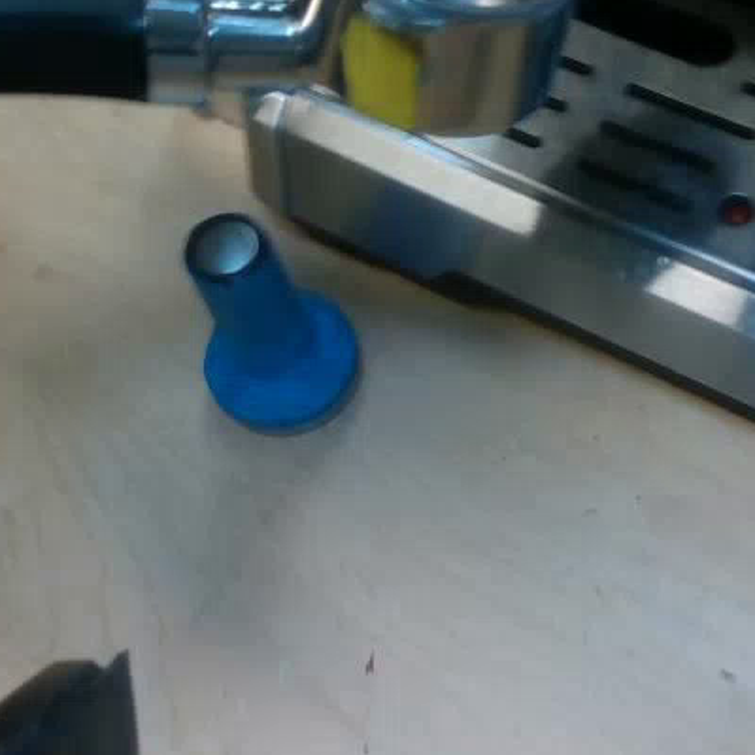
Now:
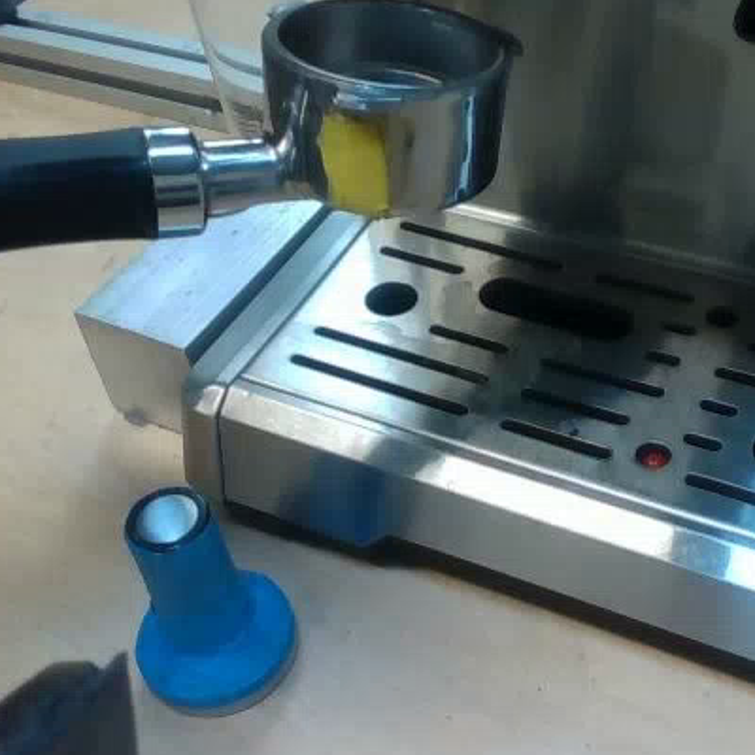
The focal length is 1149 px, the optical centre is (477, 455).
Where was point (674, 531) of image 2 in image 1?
[748, 298]
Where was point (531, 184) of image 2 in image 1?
out of view
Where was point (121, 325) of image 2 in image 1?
hidden
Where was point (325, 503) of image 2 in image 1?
[391, 231]
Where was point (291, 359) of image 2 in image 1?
hidden
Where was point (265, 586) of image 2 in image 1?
[329, 313]
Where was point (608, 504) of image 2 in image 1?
[683, 263]
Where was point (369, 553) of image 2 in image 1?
[435, 285]
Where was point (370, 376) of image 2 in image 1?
hidden
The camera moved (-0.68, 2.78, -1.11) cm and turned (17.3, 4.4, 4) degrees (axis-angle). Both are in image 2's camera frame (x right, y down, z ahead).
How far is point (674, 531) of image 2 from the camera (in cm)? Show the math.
Match in image 1: (748, 298)
Lens distortion: small
With the camera's turn undone = (748, 298) rotated by (-17.3, -4.4, -4) degrees = (657, 632)
Disparity in y = 632 - 531 = 101 px
Pixels from centre = 632 - 455 = 177 px
Depth = (focal length * move down - pixels from centre * move ahead) / disparity = (1149 * 2.78 - 177 * (-1.11)) / 101 = (3194.22 - (-196.47)) / 101 = 3390.69 / 101 = 33.6 cm
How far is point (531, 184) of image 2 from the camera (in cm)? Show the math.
Match in image 1: out of view, so can't triangulate
Depth by eye ~ 42.1 cm
